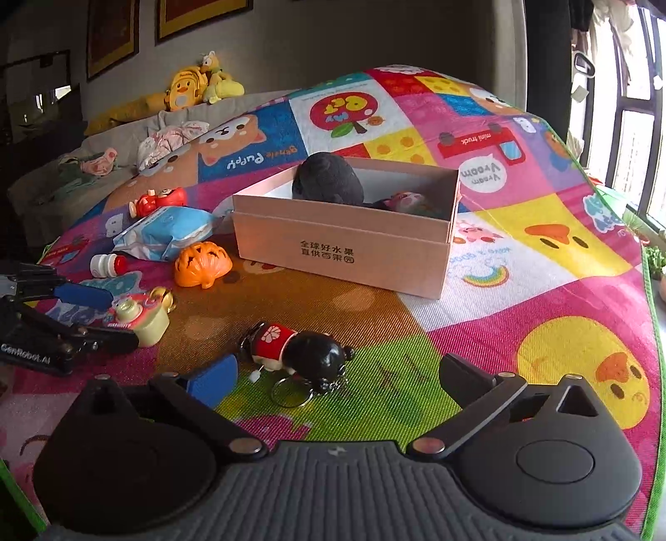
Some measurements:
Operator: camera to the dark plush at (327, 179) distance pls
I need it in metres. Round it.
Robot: 0.33 m
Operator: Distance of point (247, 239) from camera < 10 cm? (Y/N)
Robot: N
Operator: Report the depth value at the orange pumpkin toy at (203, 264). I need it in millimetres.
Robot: 266 mm
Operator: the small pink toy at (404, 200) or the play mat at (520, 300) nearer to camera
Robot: the play mat
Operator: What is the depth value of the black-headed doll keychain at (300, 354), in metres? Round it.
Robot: 0.17 m
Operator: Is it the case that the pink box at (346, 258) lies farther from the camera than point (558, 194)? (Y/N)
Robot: N
